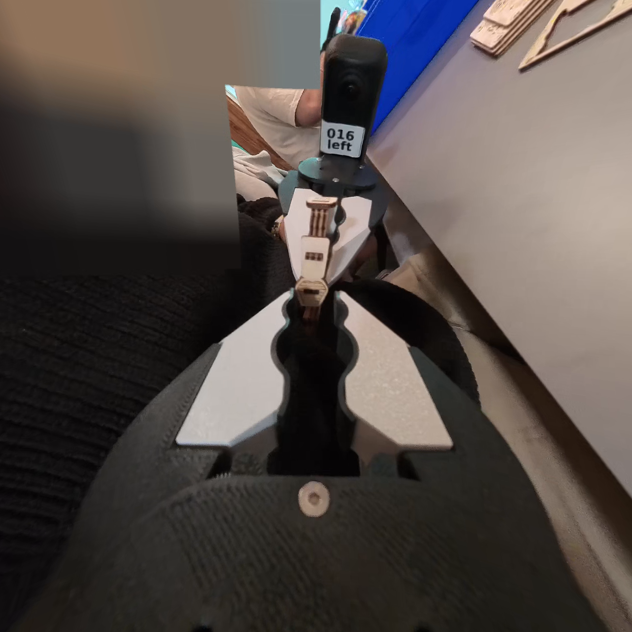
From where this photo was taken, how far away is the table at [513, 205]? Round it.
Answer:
approximately 15 centimetres
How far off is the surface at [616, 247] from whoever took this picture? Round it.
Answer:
approximately 10 centimetres
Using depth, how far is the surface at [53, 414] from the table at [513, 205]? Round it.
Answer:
approximately 26 centimetres
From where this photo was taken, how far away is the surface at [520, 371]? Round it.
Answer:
approximately 19 centimetres
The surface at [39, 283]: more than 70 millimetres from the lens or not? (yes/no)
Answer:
yes
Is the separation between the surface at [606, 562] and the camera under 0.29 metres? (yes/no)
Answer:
yes
